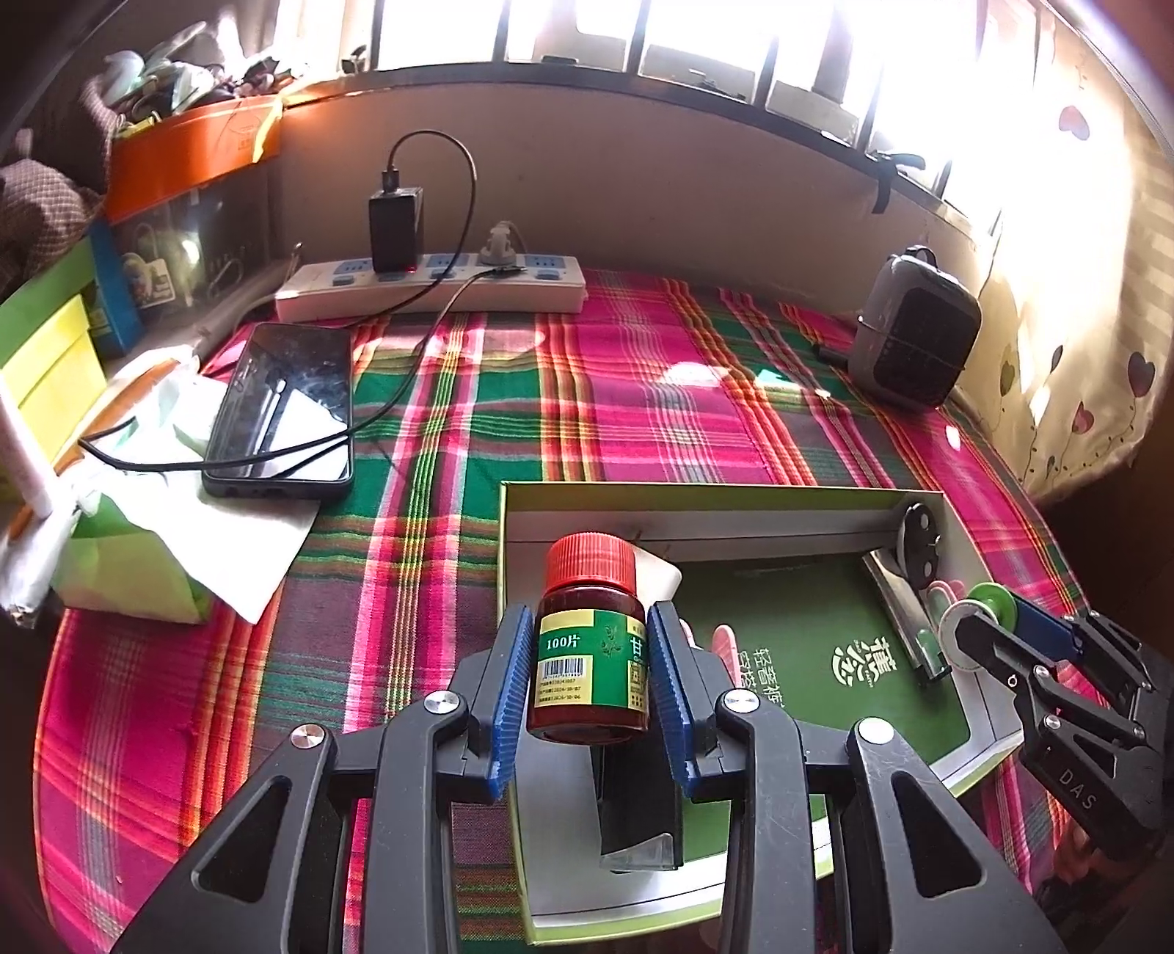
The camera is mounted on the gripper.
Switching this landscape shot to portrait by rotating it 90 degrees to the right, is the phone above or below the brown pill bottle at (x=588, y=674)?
above
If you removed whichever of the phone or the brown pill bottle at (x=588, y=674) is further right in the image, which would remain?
the phone
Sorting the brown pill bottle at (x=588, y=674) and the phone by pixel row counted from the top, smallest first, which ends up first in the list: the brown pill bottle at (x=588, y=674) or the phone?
the phone
